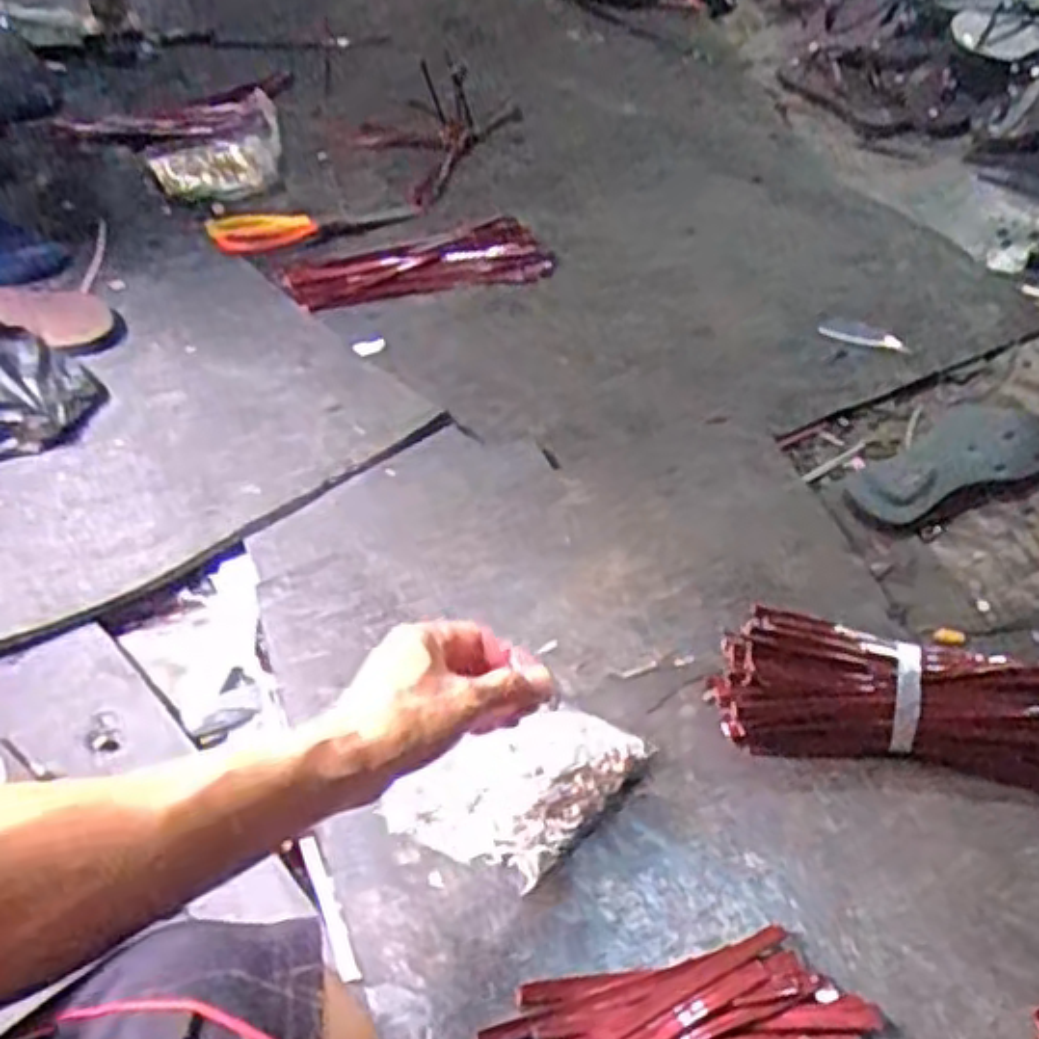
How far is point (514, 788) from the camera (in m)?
0.70
